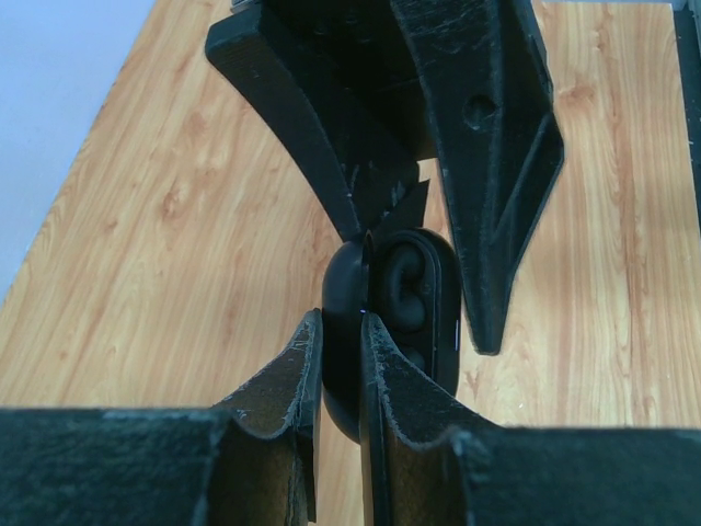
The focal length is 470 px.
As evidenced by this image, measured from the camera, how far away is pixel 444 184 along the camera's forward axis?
0.435ft

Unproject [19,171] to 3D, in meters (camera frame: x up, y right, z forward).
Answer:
(0.101, -0.365, 0.515)

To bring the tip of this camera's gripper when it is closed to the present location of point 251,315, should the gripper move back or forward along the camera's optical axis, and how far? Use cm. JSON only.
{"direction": "forward", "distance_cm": 32.3}

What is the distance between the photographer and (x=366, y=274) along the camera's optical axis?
0.136m

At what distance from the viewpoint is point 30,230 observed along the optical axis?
535mm

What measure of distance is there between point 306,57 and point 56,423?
126 millimetres

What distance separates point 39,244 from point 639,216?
2.129 feet

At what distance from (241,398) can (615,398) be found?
16.33 inches

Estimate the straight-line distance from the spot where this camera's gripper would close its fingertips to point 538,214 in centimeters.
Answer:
8.0

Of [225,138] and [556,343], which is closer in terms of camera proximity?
[556,343]

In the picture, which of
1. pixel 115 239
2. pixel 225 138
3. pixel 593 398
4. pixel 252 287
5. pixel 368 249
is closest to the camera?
pixel 368 249

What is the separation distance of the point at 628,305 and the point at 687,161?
0.184 metres

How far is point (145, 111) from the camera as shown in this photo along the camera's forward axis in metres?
0.609

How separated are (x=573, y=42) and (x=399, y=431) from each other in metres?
0.653

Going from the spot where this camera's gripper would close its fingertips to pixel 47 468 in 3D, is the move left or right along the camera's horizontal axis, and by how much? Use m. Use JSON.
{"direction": "left", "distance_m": 0.018}

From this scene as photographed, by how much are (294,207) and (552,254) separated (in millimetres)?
272

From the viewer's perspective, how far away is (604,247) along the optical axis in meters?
0.464

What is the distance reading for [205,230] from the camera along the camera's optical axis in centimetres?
52.1

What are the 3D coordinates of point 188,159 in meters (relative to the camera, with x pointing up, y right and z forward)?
(0.124, -0.194, 0.567)

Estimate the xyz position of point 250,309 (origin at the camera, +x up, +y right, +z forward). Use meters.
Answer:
(-0.047, -0.101, 0.475)

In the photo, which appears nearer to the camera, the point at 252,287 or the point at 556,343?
the point at 556,343

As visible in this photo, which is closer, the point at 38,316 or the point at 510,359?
the point at 510,359

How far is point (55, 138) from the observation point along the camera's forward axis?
21.87 inches

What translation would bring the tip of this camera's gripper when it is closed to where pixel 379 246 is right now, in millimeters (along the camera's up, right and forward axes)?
(24, 11, 2)

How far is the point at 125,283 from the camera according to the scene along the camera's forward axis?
0.502 m

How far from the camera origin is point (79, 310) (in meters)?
0.494

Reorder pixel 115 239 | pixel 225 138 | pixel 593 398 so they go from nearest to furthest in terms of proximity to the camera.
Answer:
pixel 593 398
pixel 115 239
pixel 225 138
